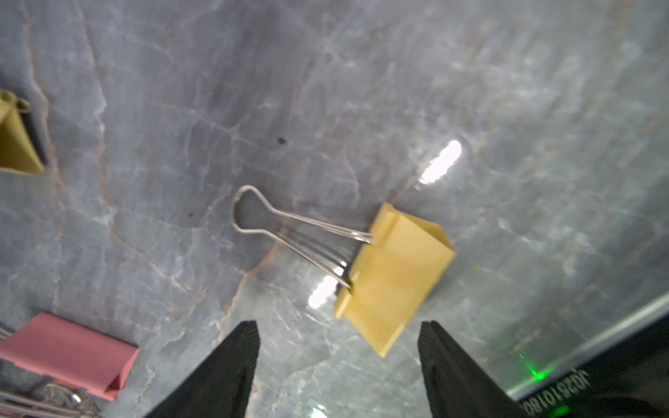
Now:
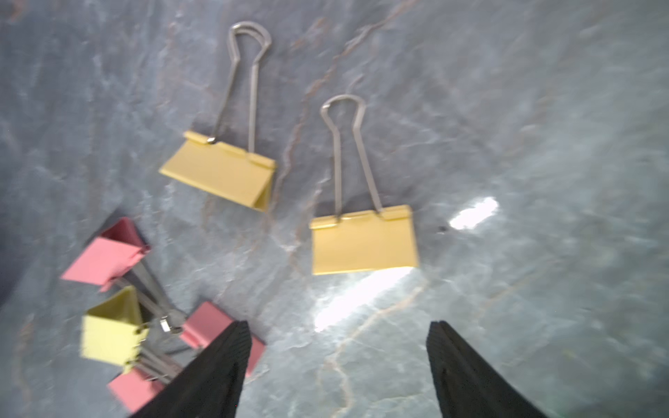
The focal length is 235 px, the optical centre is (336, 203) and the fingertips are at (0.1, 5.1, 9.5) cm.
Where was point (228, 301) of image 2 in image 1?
[69, 307]
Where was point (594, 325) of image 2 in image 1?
[500, 225]
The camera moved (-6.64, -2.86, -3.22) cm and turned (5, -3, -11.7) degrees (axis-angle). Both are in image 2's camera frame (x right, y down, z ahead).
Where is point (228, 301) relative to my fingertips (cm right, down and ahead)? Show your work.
In image 1: (69, 307)
Lens distortion: small
With the camera's turn undone = (69, 307) rotated by (-5, 3, 11.7) degrees = (71, 271)
Shift in x = 71 - 228 = -157 px
Pixels from centre = 71 - 336 = -265 px
Depth = (focal length * move right - pixels from centre * move ahead) / shift = (235 * (-6.64) - (-265) * (-3.22)) / (-157) = (-1560.4 - 853.3) / (-157) = -2413.7 / (-157) = 15.4 cm
Right of the camera ≈ -7.1 cm
Down from the camera ≈ 6.0 cm
Offset = (right, down, depth) - fingertips = (-7.1, 6.0, 15.4) - (0.1, 5.1, 9.5) = (-7.2, 0.9, 5.9) cm
Between the fingers? no
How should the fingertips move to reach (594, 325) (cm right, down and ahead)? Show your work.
In image 1: (500, 225)
Lens distortion: small
With the camera's turn undone = (500, 225) rotated by (-5, 3, 11.7) degrees = (512, 283)
Shift in x = 512 - 594 = -82 px
Pixels from centre = 512 - 336 = 176 px
Depth = (focal length * move right - pixels from centre * move ahead) / shift = (235 * (-6.64) - 176 * (-3.22)) / (-82) = (-1560.4 - (-566.72)) / (-82) = -993.68 / (-82) = 12.1 cm
Right of the camera ≈ 13.4 cm
Down from the camera ≈ 5.9 cm
Offset = (right, down, depth) - fingertips = (13.4, 5.9, 12.1) - (0.1, 5.1, 9.5) = (13.3, 0.8, 2.6) cm
Between the fingers? no
